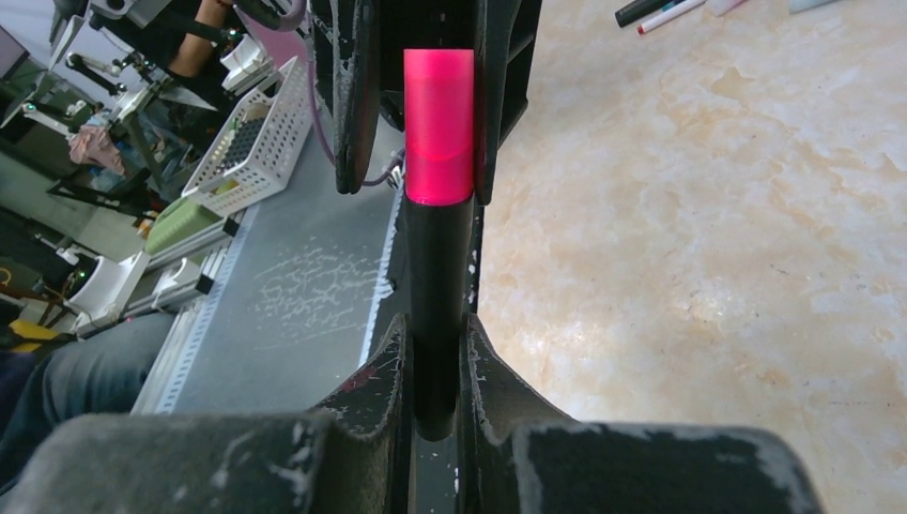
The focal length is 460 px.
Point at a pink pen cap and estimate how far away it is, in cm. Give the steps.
Pixel: (439, 72)
Edges: (438, 49), (438, 205)
Size in pixels = 205 - 49 = 156 px
Physical size ~ 3.1 cm
Depth = focal length * physical size / size in pixels = 460 * 3.1 / 156 = 9.1 cm
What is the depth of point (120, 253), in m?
3.660
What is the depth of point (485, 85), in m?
0.105
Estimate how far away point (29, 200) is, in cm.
348.8
